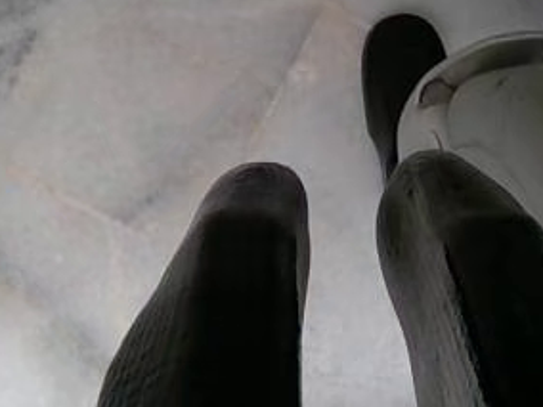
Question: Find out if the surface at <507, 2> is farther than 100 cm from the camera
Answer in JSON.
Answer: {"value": false}

